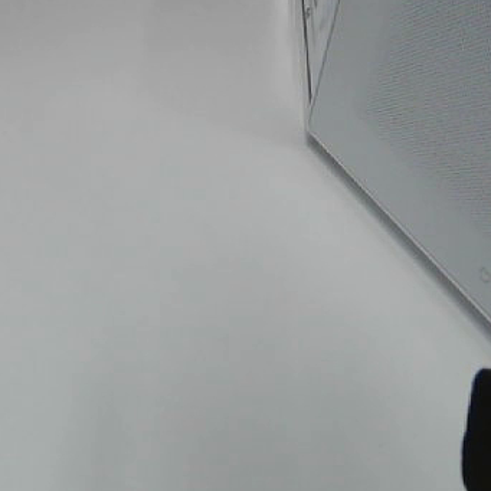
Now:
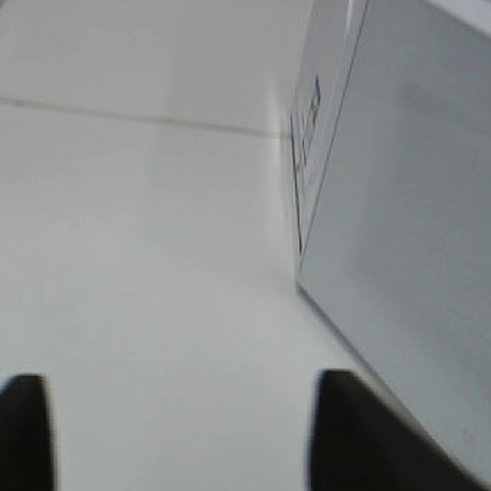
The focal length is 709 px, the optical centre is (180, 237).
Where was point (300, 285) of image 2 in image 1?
[309, 135]
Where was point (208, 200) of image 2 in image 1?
[210, 53]
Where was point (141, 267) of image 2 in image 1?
[142, 125]
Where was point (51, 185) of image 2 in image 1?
[42, 41]
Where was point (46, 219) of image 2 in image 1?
[39, 78]
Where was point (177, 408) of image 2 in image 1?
[184, 265]
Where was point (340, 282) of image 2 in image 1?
[352, 132]
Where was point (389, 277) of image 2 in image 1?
[405, 121]
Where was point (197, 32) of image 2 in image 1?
out of view
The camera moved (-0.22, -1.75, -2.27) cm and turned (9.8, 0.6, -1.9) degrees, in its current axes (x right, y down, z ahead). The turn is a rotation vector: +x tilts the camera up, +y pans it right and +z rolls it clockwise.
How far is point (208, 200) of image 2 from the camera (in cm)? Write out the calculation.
In image 1: (210, 53)
Lens distortion: small
Without the rotation = (210, 53) rotated by (-9.8, -0.6, 1.9) degrees = (206, 179)
Disparity in y = 179 − 200 = -21 px
Pixels from centre = 179 − 237 = -58 px
Depth = (focal length × move down − pixels from centre × move ahead) ÷ disparity = (709 × (-1.75) − (-58) × (-2.27)) ÷ (-21) = (-1240.75 − 131.66) ÷ (-21) = -1372.41 ÷ (-21) = 65.4 cm
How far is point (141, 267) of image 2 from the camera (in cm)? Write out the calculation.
In image 1: (142, 125)
Lens distortion: small
Without the rotation = (142, 125) rotated by (-9.8, -0.6, 1.9) degrees = (137, 246)
Disparity in y = 246 − 267 = -21 px
Pixels from centre = 246 − 237 = 9 px
Depth = (focal length × move down − pixels from centre × move ahead) ÷ disparity = (709 × (-1.75) − 9 × (-2.27)) ÷ (-21) = (-1240.75 − (-20.43)) ÷ (-21) = -1220.32 ÷ (-21) = 58.1 cm
